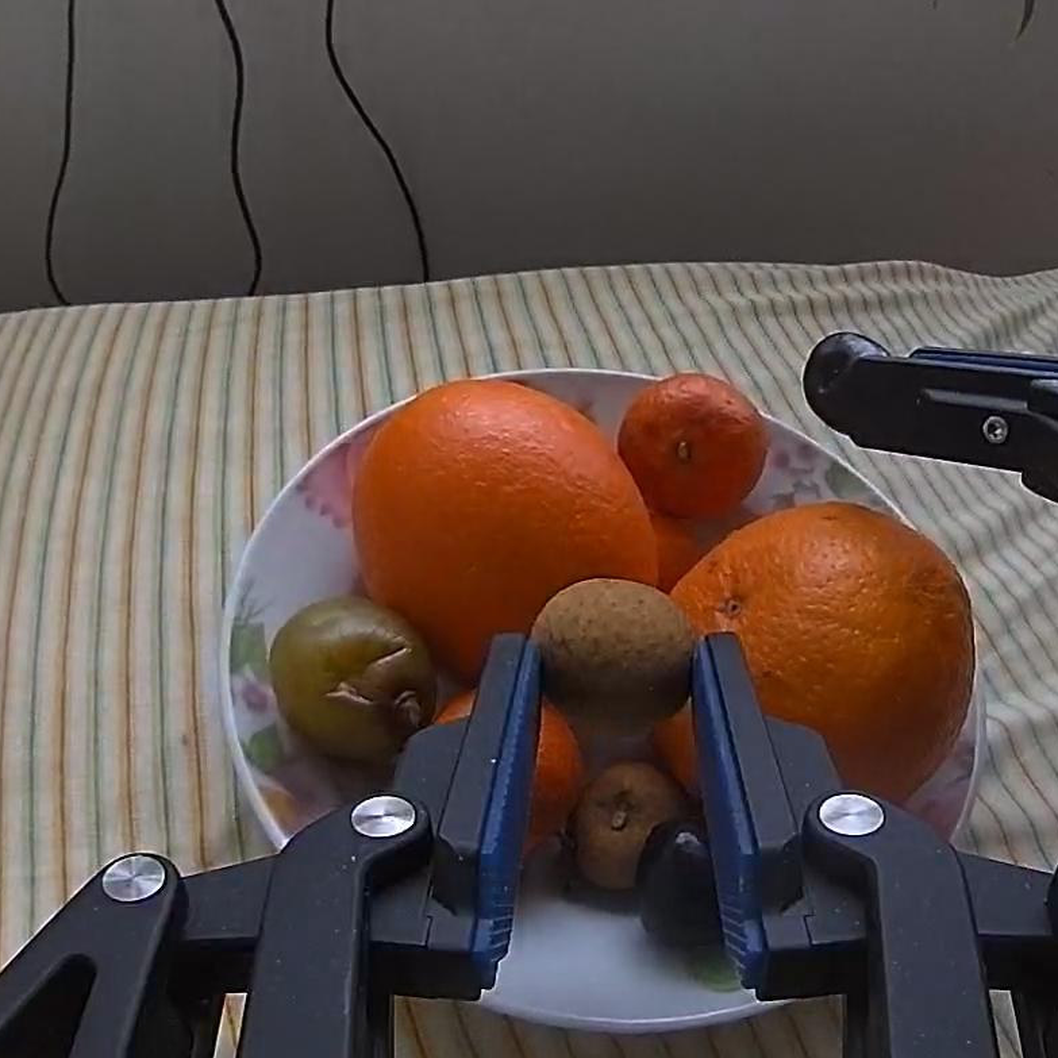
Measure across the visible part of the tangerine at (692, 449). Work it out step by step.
Actual size ≈ 3.9 cm
Opposite edges: (623, 415), (757, 482)
Apparent size = √((757 - 623)² + (482 - 415)²) = 150 px
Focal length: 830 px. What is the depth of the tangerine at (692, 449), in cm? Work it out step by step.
Distance from the camera = focal length · actual size / apparent size = 830 · 3.9 / 150 = 21.6 cm
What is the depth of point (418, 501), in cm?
16.4
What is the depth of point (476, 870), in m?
0.073
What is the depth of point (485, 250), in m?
0.515
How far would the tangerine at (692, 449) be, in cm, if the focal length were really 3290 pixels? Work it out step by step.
Distance from the camera = focal length · actual size / apparent size = 3290 · 3.9 / 150 = 85.5 cm
